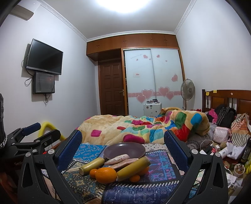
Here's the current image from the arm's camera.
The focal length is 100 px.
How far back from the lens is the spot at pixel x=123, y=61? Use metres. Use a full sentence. From the lens, the spot at pixel x=123, y=61 is about 2.229 meters away.
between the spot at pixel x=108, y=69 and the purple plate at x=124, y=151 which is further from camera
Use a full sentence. Between the spot at pixel x=108, y=69 and the purple plate at x=124, y=151, the object deeper in the scene is the spot at pixel x=108, y=69.
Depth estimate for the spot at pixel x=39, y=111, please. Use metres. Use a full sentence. The spot at pixel x=39, y=111 has a depth from the camera of 0.979 meters.
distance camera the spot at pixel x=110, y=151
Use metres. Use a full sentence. By my estimate, the spot at pixel x=110, y=151 is 0.437 meters from the camera.
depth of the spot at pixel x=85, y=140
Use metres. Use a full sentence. The camera is separated from the spot at pixel x=85, y=140 by 0.775 meters.
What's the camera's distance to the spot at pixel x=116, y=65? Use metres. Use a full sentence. The spot at pixel x=116, y=65 sits 2.866 meters from the camera.
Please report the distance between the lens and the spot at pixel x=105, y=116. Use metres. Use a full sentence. The range from the camera to the spot at pixel x=105, y=116 is 1.219 meters.
